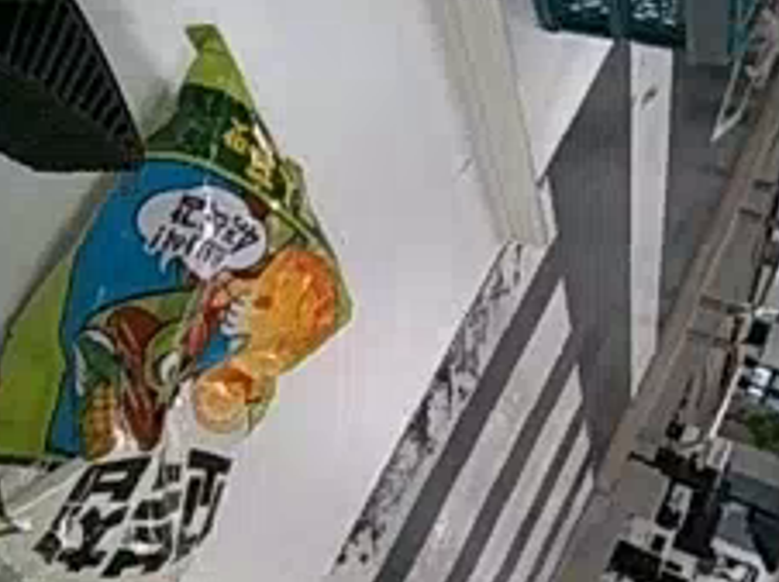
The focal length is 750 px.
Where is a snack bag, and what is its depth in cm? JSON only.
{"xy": [56, 501], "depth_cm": 25.2}
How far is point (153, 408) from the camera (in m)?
0.271
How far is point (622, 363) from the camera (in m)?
5.658
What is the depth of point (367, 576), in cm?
273.8
